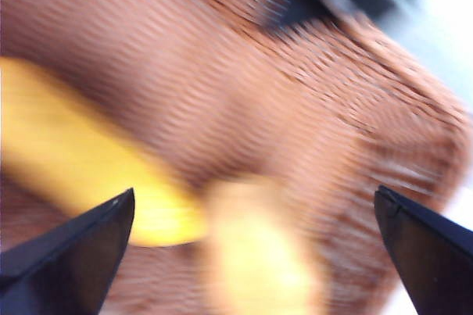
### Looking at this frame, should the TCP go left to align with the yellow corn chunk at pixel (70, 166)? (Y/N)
Y

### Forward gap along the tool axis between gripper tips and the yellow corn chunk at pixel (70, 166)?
0.059 m

